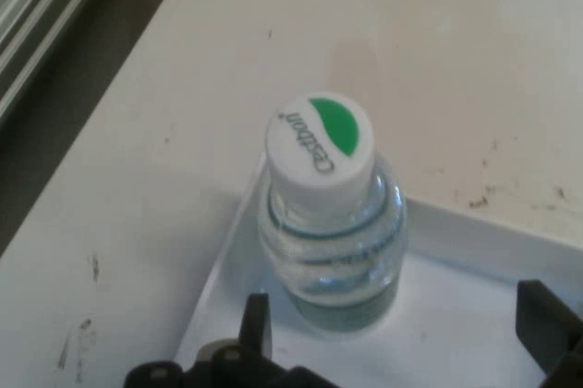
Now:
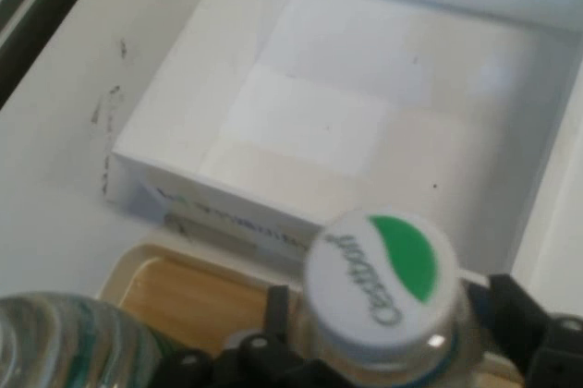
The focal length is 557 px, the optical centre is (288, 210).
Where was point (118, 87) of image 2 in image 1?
[90, 320]
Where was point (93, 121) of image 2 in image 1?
[60, 365]
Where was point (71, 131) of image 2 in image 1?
[34, 377]
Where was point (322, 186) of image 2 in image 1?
out of view
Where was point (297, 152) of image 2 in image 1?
out of view
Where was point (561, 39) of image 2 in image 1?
out of view
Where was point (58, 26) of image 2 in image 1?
[20, 227]
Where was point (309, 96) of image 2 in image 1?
[311, 359]
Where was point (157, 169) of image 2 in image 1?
out of view
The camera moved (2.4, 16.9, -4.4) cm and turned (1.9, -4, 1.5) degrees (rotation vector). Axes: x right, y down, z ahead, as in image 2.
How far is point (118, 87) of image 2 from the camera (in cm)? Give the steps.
Match in image 1: (90, 320)
Lens distortion: small
Without the rotation = (90, 320) rotated by (-1.9, 4, -1.5) degrees = (135, 341)
Shift in y = 341 - 87 = 254 px
Pixels from centre = 341 - 210 = 131 px
Depth = (focal length × move down - pixels from centre × move ahead) / shift = (557 × 16.9 - 131 × (-4.4)) / 254 = (9413.3 - (-576.4)) / 254 = 9989.7 / 254 = 39.3 cm
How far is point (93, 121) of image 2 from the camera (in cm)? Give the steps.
Match in image 1: (60, 365)
Lens distortion: small
Without the rotation = (60, 365) rotated by (-1.9, 4, -1.5) degrees = (106, 386)
Shift in y = 386 - 121 = 265 px
Pixels from centre = 386 - 210 = 176 px
Depth = (focal length × move down - pixels from centre × move ahead) / shift = (557 × 16.9 - 176 × (-4.4)) / 265 = (9413.3 - (-774.4)) / 265 = 10187.7 / 265 = 38.4 cm
